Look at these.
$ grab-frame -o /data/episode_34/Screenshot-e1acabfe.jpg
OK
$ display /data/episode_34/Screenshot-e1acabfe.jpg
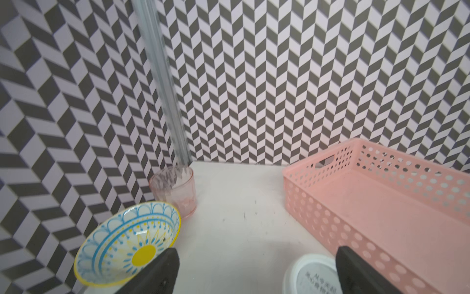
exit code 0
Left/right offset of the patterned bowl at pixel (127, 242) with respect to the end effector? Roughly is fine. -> 18 cm to the left
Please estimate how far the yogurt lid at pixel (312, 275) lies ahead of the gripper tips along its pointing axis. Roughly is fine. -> 3 cm
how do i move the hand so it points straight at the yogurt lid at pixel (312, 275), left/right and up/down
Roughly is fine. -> 6 cm to the right; 8 cm down
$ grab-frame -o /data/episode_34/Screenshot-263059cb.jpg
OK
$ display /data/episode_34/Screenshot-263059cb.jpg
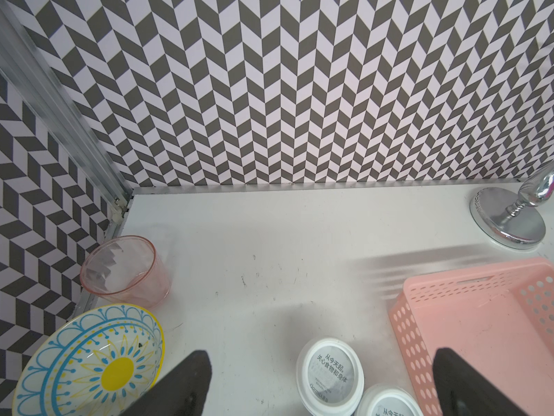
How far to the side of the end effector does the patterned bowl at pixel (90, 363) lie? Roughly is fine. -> 25 cm to the left
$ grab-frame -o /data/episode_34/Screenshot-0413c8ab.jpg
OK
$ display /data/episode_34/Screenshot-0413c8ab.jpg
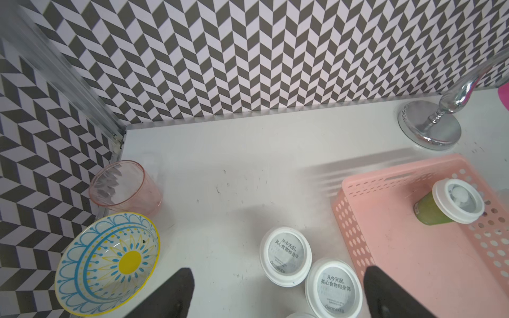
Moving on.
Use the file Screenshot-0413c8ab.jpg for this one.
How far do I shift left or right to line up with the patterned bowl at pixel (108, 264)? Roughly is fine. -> 24 cm to the left
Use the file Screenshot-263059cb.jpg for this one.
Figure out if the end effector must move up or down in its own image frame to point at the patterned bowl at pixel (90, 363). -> down
